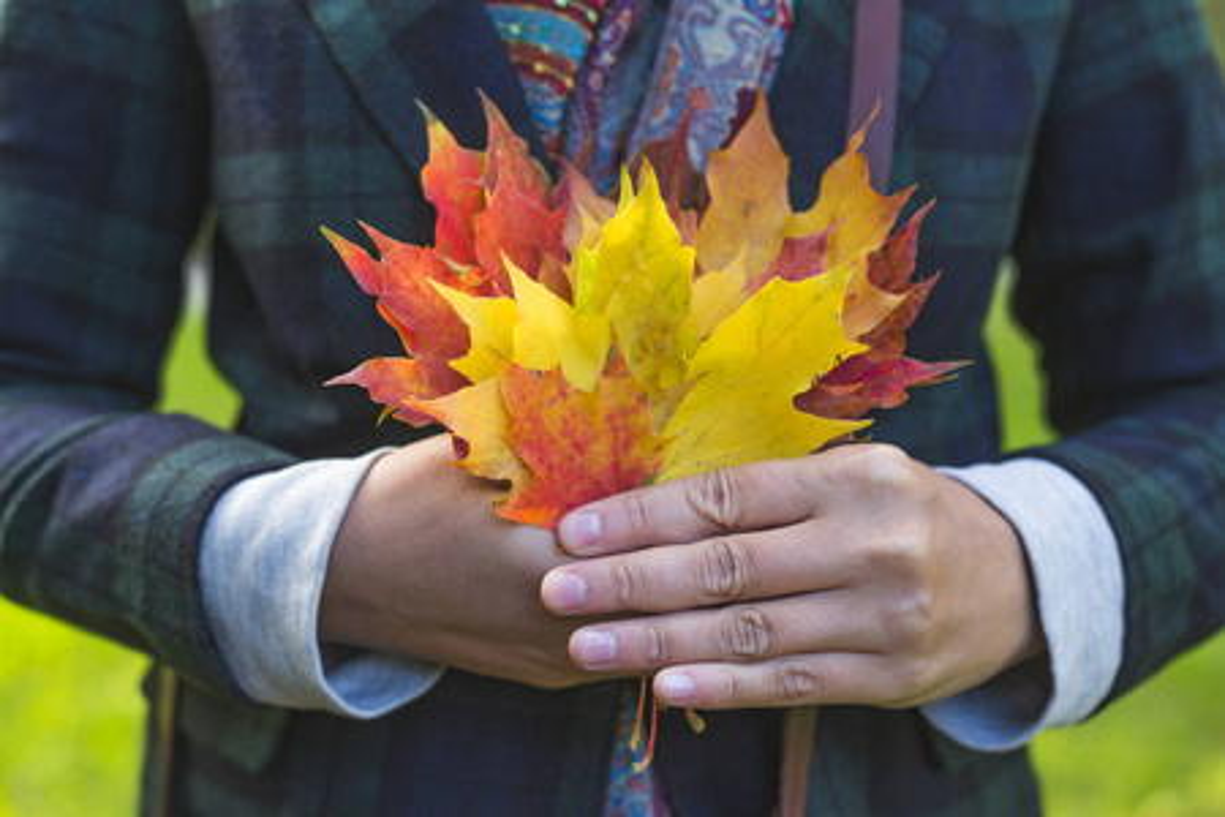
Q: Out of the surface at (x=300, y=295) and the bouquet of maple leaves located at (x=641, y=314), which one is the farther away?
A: the surface at (x=300, y=295)
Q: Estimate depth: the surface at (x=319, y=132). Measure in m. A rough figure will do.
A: 0.72 m
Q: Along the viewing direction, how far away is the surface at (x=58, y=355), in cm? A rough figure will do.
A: 78 cm
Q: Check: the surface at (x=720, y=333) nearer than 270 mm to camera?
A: no
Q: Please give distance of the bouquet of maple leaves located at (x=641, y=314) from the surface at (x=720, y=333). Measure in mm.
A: 27 mm
